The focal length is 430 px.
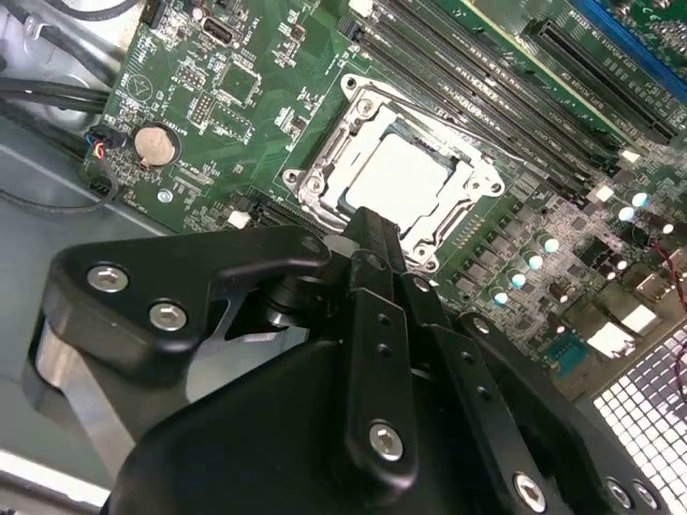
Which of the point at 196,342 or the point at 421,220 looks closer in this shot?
the point at 196,342

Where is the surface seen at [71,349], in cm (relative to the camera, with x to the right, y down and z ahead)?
(-4.5, 1.6, 7.0)

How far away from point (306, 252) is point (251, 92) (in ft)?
0.434

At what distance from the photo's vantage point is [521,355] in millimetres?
114

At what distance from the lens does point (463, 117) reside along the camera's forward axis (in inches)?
8.41

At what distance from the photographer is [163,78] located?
8.17 inches

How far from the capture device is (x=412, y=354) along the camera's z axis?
0.348ft

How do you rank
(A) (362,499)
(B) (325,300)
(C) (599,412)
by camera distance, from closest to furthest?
(A) (362,499) → (B) (325,300) → (C) (599,412)

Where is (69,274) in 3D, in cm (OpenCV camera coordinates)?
(-4.5, 0.3, 7.0)

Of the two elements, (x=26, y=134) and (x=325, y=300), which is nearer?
(x=325, y=300)

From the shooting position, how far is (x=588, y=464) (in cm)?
8.2

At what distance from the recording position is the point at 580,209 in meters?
0.217

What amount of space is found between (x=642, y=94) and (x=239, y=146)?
0.205m

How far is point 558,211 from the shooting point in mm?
237

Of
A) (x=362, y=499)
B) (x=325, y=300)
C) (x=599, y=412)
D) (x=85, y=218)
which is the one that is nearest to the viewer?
(x=362, y=499)

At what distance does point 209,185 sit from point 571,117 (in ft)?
0.620

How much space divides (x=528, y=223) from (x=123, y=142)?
0.730ft

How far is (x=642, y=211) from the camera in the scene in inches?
9.31

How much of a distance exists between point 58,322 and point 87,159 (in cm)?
18.9

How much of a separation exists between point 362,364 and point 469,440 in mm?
23

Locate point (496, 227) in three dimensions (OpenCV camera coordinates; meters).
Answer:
(0.087, -0.015, 0.240)

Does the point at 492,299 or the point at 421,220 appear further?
the point at 492,299

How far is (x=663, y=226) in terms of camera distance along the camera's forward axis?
0.229 m
